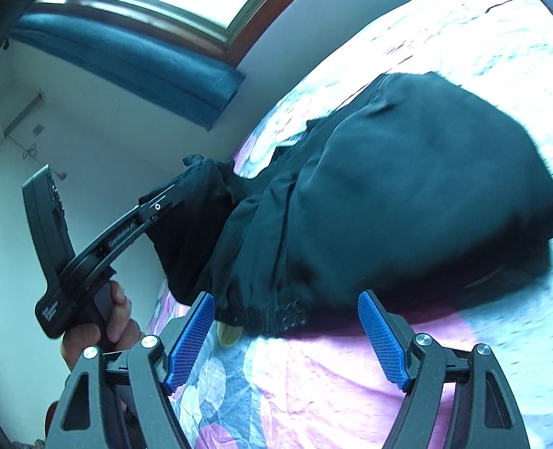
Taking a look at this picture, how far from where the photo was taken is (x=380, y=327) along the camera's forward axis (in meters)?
0.081

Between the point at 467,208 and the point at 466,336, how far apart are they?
6.8 cm

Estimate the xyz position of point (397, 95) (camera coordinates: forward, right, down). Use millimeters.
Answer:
(156, 101, -112)

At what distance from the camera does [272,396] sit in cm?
16.9

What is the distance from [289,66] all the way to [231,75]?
0.204 m

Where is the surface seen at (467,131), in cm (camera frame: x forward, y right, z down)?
(9.5, 11.3, -5.8)

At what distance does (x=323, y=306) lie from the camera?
152mm

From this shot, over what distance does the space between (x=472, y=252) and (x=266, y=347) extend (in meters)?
0.203

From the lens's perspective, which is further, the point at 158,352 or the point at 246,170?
the point at 246,170

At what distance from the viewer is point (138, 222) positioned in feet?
0.590

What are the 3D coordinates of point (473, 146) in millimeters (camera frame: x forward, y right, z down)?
(89, 109, -46)

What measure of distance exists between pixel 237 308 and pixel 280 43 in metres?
0.769

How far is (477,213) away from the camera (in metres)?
0.079

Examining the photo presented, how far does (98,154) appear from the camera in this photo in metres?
1.021

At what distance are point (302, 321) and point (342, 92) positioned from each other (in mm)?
347

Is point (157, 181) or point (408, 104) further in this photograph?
point (157, 181)

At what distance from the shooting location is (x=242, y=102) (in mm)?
819

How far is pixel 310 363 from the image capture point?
0.532 ft

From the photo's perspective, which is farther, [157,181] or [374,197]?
[157,181]

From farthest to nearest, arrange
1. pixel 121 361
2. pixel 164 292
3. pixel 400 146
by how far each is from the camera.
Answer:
1. pixel 164 292
2. pixel 400 146
3. pixel 121 361

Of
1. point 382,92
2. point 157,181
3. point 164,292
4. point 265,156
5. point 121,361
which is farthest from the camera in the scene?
point 157,181

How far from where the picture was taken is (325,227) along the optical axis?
0.173m

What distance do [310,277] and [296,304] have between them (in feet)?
0.091
